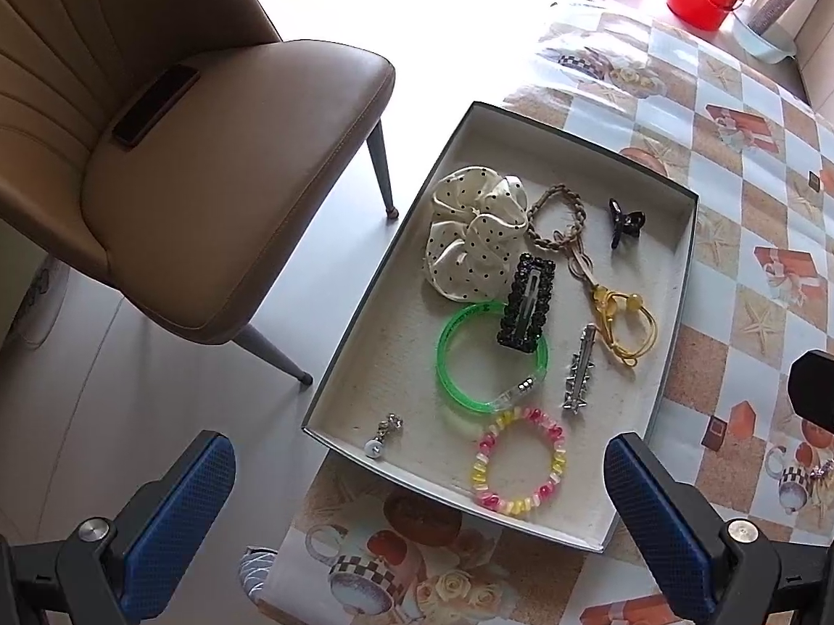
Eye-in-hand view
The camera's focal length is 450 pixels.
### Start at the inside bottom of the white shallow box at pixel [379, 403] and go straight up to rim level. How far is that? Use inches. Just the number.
1.0

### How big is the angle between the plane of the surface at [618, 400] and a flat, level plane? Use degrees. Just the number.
0

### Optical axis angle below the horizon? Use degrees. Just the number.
72

